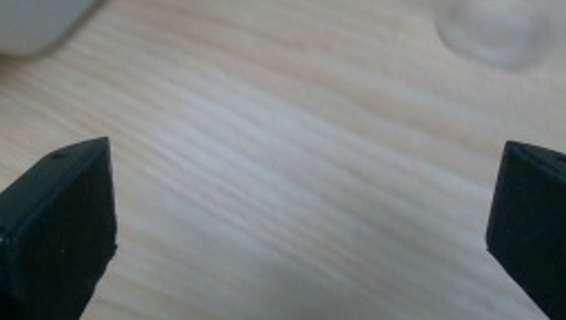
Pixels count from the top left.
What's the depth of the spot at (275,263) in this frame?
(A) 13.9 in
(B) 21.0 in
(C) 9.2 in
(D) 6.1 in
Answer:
D
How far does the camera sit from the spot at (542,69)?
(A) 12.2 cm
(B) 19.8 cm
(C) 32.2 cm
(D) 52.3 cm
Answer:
B
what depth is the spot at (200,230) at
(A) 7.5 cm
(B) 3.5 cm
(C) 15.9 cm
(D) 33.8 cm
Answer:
C
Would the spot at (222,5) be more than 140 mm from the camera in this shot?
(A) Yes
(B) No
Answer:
A
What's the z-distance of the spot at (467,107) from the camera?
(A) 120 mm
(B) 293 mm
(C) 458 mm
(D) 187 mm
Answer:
D
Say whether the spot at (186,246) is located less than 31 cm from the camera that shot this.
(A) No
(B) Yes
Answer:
B
